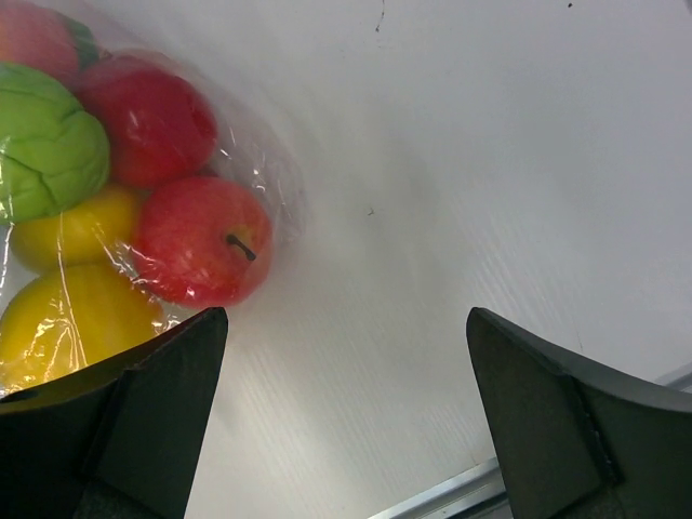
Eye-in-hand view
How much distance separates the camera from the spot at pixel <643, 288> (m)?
0.277m
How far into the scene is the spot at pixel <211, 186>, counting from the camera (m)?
0.235m
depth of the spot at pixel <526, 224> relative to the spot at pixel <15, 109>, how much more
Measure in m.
0.104m
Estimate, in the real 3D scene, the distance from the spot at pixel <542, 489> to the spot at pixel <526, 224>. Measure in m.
0.215m
